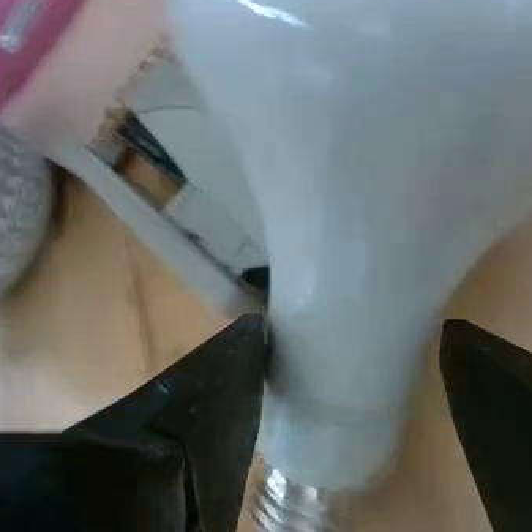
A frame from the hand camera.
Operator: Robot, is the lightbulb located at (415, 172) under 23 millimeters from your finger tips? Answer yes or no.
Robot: no
